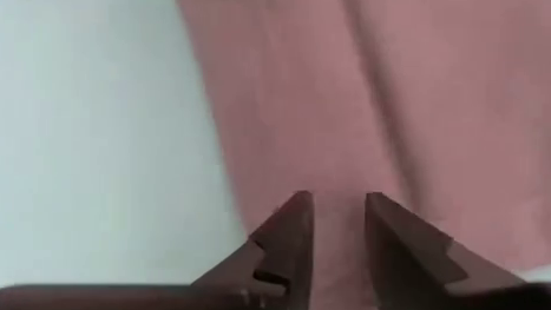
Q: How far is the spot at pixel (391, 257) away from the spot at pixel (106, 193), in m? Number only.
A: 0.130
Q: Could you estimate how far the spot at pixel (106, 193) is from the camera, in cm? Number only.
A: 16.9
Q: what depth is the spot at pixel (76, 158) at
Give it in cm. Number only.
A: 17.3
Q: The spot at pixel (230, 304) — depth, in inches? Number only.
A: 1.4
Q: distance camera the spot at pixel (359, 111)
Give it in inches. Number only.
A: 5.7
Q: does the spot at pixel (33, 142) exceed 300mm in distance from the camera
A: no
